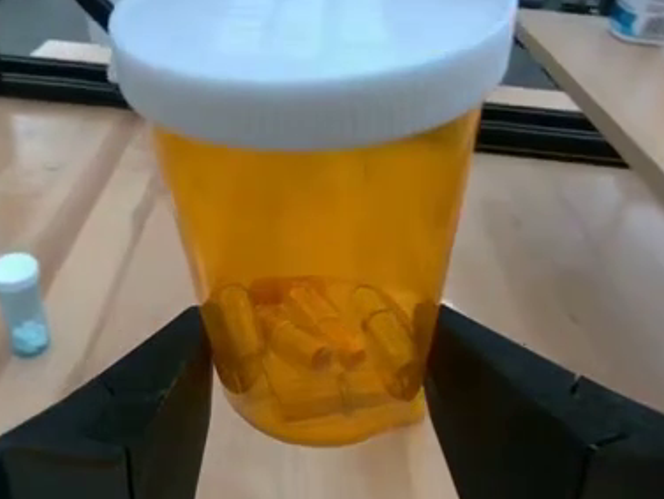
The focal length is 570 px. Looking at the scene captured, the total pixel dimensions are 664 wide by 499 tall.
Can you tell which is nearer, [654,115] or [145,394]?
[145,394]

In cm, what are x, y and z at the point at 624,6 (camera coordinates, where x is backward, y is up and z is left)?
(-47.7, 19.4, -23.0)

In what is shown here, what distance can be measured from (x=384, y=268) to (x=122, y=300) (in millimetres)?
337

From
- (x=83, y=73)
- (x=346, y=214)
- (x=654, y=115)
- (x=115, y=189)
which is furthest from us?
(x=83, y=73)

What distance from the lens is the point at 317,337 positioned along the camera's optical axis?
2.95 inches

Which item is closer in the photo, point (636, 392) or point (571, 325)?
point (636, 392)

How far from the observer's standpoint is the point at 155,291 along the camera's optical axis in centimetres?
38.4

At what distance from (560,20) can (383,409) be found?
0.52m

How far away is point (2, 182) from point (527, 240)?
0.45m

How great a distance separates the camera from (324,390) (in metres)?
0.08

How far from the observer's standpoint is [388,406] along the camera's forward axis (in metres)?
0.09

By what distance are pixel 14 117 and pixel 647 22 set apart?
1.891 feet

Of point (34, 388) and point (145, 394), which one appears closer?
point (145, 394)

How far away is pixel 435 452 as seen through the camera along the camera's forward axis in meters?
0.32

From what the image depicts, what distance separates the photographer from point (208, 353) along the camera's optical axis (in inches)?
3.67

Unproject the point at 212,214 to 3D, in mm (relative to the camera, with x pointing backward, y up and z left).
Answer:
(-63, 4, 14)

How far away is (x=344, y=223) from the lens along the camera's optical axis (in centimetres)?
6.2

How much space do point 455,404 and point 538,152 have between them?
23.24 inches

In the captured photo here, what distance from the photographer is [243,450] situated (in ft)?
0.99

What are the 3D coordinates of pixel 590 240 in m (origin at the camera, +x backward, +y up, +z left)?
(-0.518, 0.008, -0.218)

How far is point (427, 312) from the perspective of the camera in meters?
0.09

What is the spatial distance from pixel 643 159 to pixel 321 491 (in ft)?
0.78

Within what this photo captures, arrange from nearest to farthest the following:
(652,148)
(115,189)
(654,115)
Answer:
(652,148) → (654,115) → (115,189)
